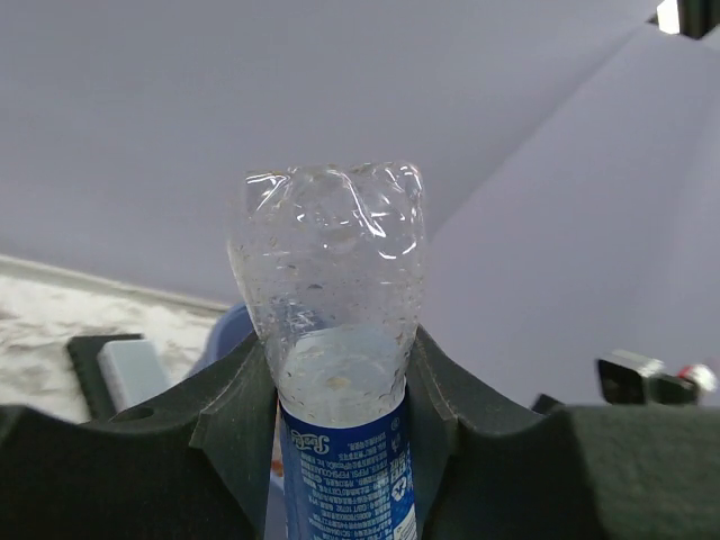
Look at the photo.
Q: How far is the spot at pixel x=525, y=225 from where the picture was taken? Tell me briefly.
A: It's 901 millimeters away.
Q: If I'm looking through this camera, how far away is the spot at pixel x=482, y=333? Tell me briefly.
A: The depth is 915 millimeters.
Q: Distance between the spot at pixel x=397, y=60 and the spot at pixel x=482, y=333 please
Tell me briefly.
A: That's roughly 547 millimeters.
Q: What's the camera's distance to the spot at pixel x=397, y=60? Tell me briefly.
A: Depth: 683 millimeters.
Q: Out of the spot at pixel x=156, y=213 and the spot at pixel x=478, y=273, which one is the farther away? Tell me briefly.
A: The spot at pixel x=478, y=273, I'd say.
